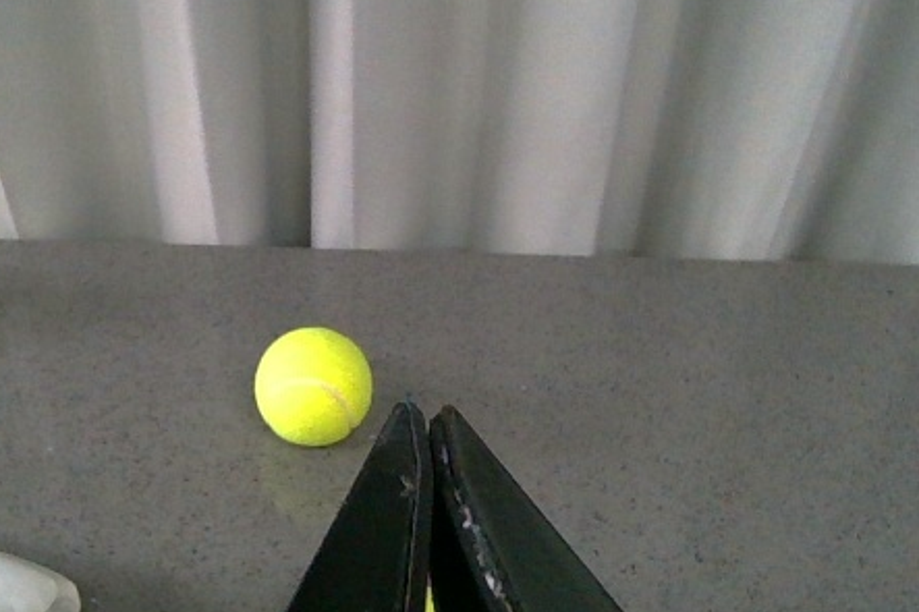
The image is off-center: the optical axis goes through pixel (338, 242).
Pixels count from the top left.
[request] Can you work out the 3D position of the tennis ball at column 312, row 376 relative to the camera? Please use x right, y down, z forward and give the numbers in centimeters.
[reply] [-1.5, 7.4, 45.5]
